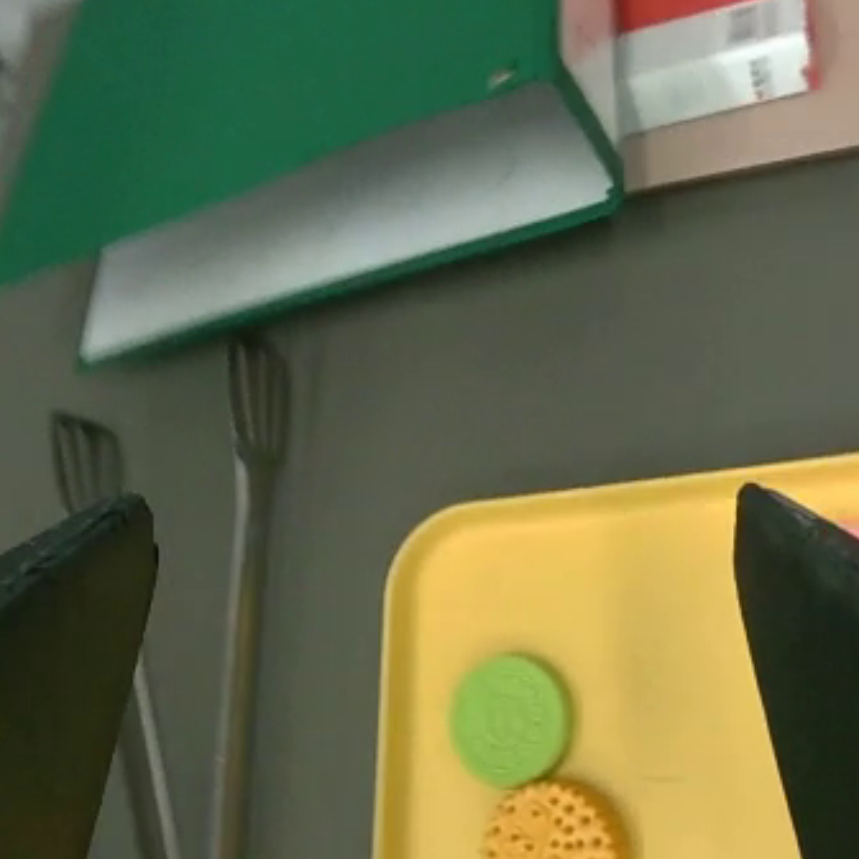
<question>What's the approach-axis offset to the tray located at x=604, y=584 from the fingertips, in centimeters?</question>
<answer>9.2 centimeters</answer>
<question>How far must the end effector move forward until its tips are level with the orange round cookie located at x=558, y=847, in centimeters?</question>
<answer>1.0 centimeters</answer>
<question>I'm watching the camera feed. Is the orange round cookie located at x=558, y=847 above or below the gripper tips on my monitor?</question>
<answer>below</answer>
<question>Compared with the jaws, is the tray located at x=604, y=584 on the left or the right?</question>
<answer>right</answer>
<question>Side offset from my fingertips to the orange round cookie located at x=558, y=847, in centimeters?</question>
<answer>right: 3.9 centimeters</answer>
